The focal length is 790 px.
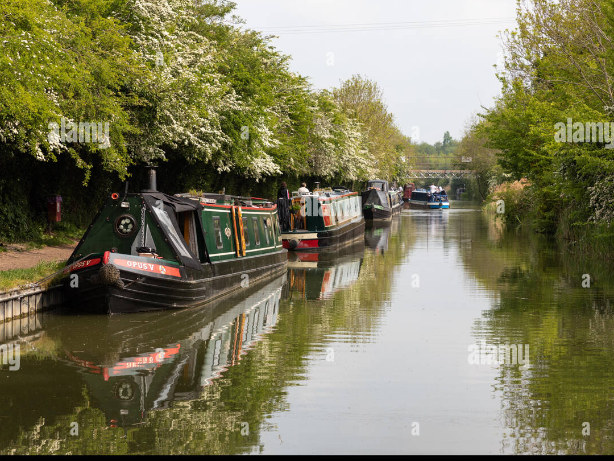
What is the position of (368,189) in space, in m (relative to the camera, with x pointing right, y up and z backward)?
(4.09, 2.70, -52.60)

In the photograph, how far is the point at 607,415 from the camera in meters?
7.43

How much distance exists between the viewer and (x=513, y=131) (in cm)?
3113

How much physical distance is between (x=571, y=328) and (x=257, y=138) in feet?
63.1

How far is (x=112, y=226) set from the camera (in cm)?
1389

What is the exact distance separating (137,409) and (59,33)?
9.80 meters

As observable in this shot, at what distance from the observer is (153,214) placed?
14.1 meters

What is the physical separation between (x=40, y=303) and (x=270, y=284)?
7.22 m

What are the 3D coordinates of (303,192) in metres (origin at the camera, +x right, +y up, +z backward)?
(-0.13, 1.39, -29.15)

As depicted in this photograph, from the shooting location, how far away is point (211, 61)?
24795mm

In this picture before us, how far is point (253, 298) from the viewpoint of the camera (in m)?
16.6

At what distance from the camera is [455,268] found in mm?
22053

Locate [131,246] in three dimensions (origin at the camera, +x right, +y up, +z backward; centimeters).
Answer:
(-303, -28, -1381)

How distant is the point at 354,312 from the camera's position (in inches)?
568

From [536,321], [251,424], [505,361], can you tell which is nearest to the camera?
[251,424]

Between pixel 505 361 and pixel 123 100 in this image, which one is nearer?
pixel 505 361

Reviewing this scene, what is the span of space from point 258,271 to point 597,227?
33.2ft

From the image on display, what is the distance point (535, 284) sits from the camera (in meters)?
17.7

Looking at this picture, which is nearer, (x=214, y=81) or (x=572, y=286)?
(x=572, y=286)

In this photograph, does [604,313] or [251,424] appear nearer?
[251,424]

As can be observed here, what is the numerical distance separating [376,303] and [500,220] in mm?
32986

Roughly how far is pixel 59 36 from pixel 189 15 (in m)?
10.7

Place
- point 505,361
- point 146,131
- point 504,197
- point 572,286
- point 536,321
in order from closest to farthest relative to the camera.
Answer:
point 505,361 < point 536,321 < point 572,286 < point 146,131 < point 504,197
